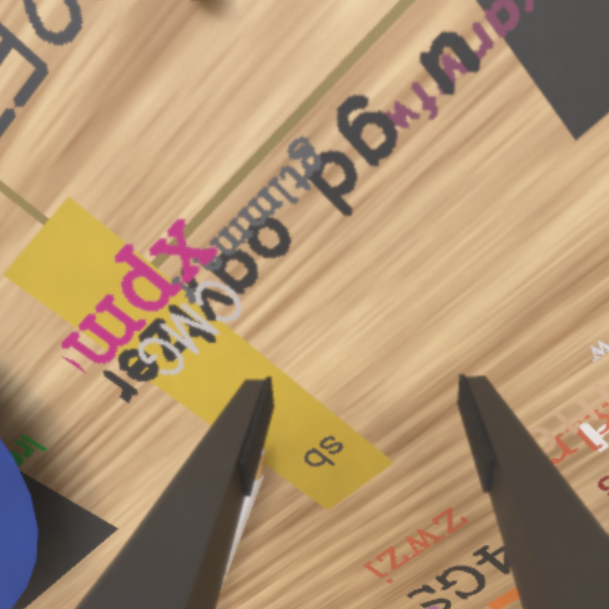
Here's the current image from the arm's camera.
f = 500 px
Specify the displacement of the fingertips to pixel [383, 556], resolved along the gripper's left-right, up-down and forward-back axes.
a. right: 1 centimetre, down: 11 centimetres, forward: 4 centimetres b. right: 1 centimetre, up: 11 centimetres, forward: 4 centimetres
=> a
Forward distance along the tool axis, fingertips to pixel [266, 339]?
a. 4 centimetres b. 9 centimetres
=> a
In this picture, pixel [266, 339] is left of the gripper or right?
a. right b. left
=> b
